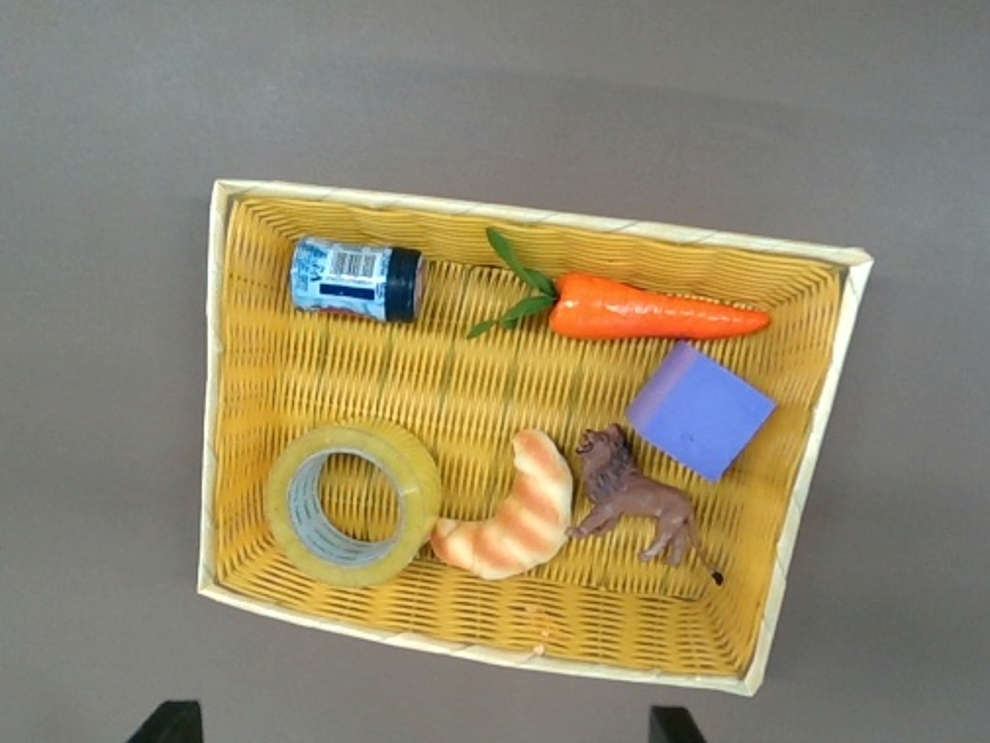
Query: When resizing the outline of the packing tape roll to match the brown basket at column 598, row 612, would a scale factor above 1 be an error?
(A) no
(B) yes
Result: (A)
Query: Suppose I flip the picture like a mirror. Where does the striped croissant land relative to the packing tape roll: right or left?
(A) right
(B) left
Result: (B)
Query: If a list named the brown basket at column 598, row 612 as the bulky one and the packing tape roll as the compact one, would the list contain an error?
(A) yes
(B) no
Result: (B)
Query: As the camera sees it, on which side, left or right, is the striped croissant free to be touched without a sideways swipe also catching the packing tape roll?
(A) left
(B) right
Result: (B)
